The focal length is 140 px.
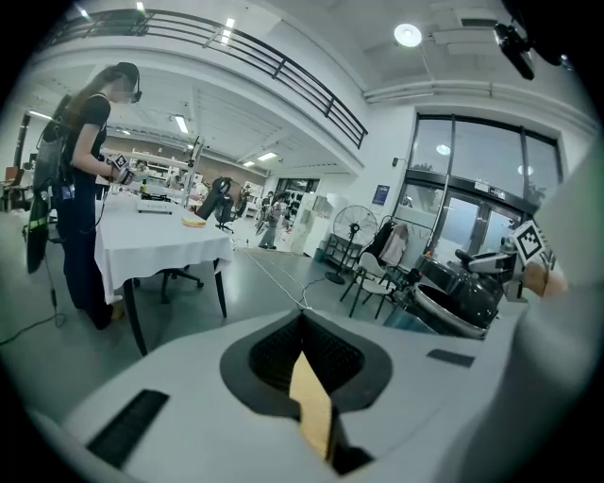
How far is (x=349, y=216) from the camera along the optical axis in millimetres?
2687

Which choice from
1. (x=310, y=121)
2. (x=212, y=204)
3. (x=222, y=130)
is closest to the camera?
(x=212, y=204)

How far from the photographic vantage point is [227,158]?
4846 millimetres

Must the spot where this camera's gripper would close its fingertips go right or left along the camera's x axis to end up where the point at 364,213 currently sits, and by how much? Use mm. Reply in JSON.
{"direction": "right", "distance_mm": 1191}

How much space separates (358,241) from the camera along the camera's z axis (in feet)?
9.66

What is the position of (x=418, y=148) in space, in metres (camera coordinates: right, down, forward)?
(2.764, -2.185, 2.412)

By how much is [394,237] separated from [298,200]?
361.6 cm

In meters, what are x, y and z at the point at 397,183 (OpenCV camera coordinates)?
(2.044, -1.225, 2.539)

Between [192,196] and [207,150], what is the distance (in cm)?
256.9

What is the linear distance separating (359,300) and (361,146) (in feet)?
12.27

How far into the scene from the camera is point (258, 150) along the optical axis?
406.2cm

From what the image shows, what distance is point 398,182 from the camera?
8.332 feet

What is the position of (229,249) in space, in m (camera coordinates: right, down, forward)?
(-0.427, 0.048, 0.810)

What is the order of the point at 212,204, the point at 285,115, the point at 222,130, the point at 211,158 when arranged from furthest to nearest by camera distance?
the point at 211,158 > the point at 222,130 > the point at 285,115 > the point at 212,204

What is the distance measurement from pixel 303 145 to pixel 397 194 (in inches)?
100.84

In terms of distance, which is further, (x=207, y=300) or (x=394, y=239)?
(x=394, y=239)

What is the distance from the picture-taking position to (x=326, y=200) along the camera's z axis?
362.2 centimetres

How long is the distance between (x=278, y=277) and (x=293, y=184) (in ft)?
14.27

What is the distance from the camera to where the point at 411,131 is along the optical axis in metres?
2.26

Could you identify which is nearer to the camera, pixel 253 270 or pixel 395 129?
pixel 253 270

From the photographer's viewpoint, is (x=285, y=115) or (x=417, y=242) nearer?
(x=285, y=115)

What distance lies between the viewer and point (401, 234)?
2.34 m

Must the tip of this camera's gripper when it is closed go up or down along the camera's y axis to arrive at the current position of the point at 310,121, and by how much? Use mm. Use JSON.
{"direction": "up", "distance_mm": 2191}

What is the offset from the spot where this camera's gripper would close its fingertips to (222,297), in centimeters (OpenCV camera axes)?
(-60.6, 37.7, 86.3)

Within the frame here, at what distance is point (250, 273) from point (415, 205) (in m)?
3.42

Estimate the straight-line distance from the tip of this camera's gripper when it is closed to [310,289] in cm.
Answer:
200.8

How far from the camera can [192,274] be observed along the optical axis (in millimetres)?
1363
